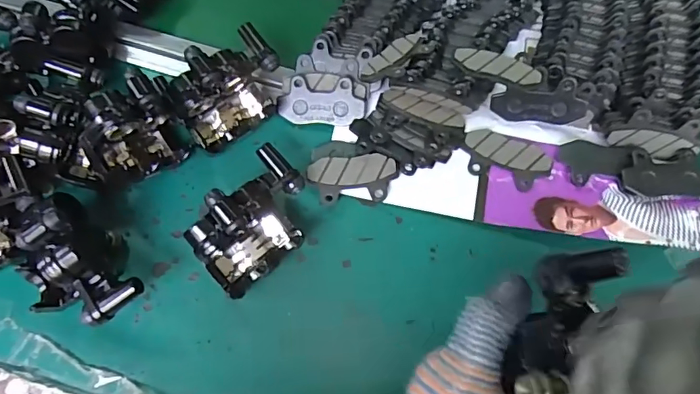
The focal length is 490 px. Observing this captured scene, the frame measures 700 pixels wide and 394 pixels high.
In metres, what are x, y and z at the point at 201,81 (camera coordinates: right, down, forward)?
(-0.109, -0.085, 0.359)

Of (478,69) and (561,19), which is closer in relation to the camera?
(478,69)

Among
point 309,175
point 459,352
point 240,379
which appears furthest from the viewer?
point 309,175

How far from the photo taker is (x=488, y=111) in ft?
1.387

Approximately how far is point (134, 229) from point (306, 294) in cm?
14.7

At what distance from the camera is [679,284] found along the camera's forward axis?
5.49 inches

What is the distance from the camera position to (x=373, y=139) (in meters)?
0.397

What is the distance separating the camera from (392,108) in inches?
15.72

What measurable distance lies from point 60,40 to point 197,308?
0.797 ft

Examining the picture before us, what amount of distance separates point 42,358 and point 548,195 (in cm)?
40.1

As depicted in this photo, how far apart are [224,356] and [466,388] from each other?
0.198m

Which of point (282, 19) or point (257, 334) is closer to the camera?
point (257, 334)

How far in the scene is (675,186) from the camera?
1.271 ft

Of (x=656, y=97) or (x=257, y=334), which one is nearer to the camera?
(x=257, y=334)

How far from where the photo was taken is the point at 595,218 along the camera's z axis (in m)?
0.379

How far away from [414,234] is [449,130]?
0.090 m

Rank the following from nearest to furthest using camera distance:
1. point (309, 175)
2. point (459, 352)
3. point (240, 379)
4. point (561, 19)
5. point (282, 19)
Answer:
point (459, 352)
point (240, 379)
point (309, 175)
point (561, 19)
point (282, 19)

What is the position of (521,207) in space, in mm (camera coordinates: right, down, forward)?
(137, 8, 389)

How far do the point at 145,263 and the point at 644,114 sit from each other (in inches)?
16.05

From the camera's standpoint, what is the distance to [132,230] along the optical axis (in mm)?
385

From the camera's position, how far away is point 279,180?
0.362 meters

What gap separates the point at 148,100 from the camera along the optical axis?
13.72 inches

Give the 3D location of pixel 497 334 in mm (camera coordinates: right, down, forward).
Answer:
(67, 62, 220)
